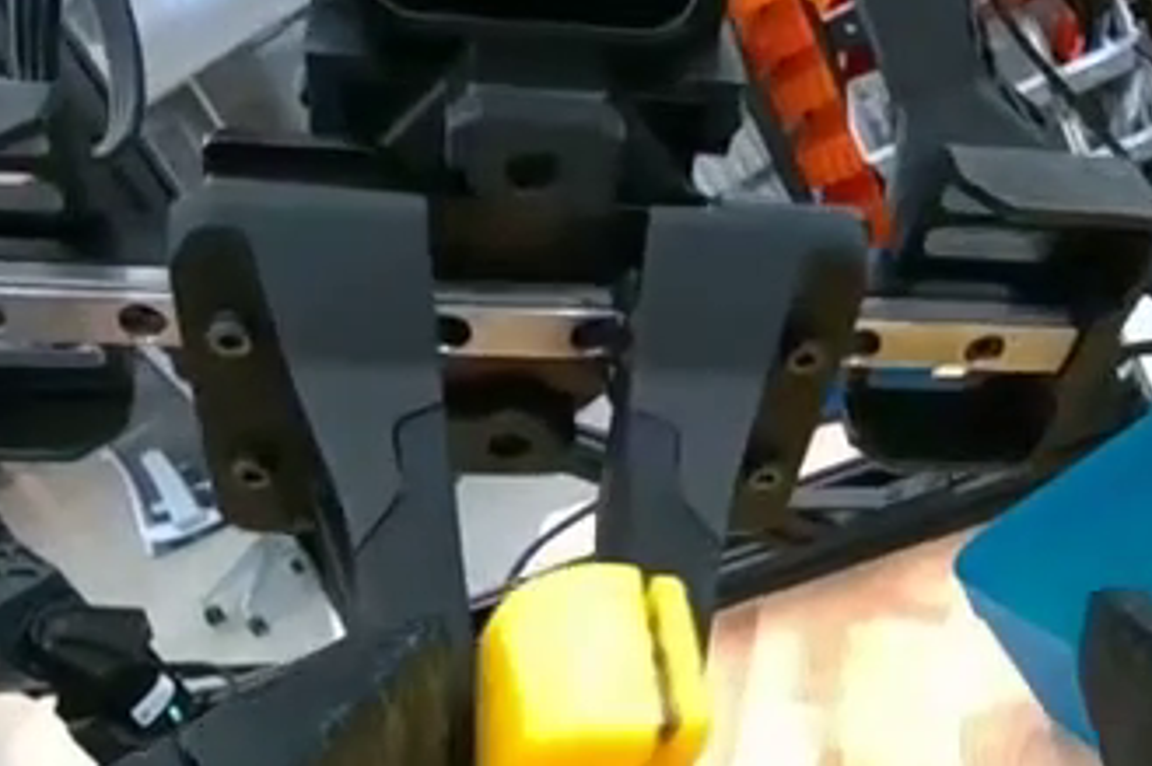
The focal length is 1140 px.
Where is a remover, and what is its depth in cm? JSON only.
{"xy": [576, 736], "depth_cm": 9.4}
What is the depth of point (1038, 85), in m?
1.931
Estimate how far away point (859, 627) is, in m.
0.509
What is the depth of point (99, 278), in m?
0.150
